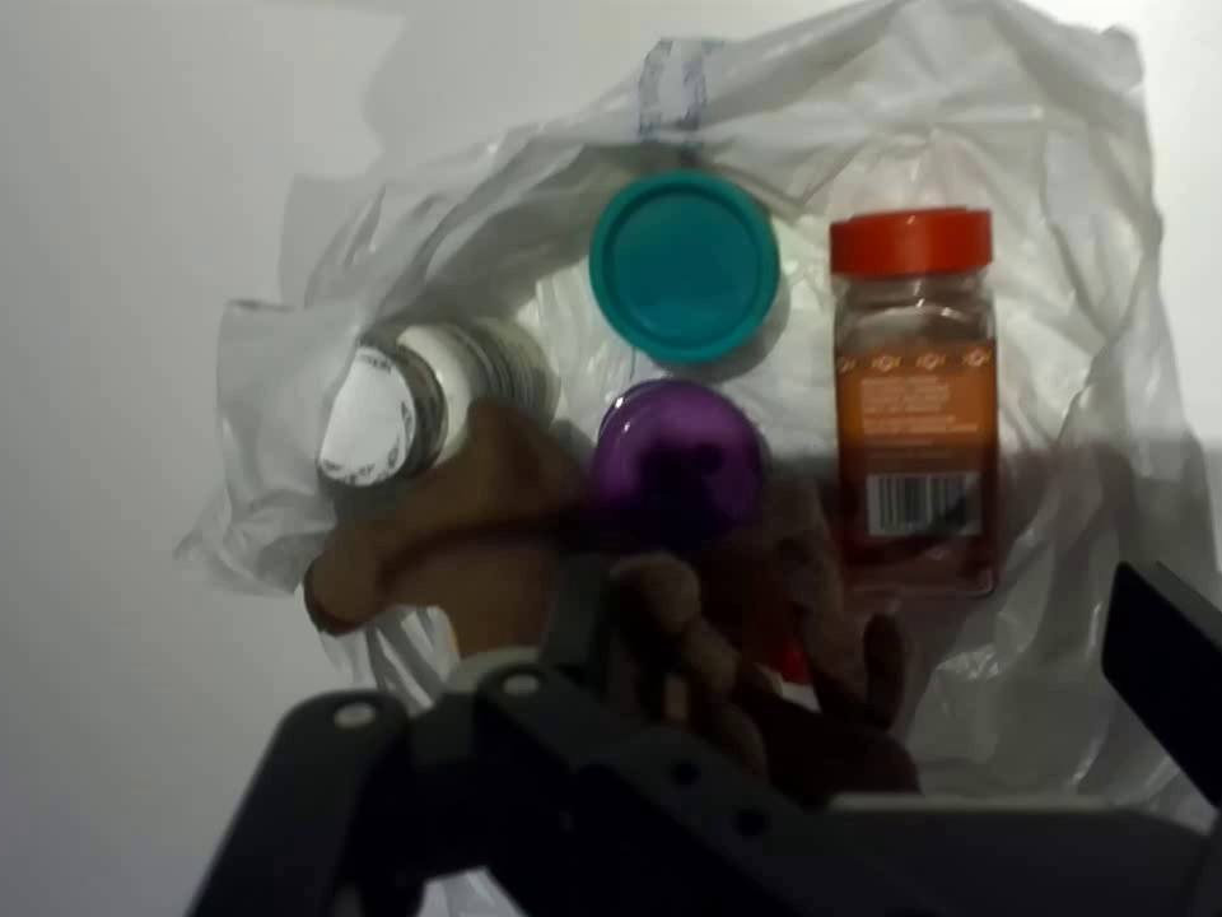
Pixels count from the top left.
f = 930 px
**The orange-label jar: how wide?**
About 42 millimeters.

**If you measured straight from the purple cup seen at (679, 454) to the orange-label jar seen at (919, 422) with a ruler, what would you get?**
About 66 millimeters.

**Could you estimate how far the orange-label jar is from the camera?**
About 248 millimeters.

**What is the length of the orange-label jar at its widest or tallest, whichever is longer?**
About 105 millimeters.

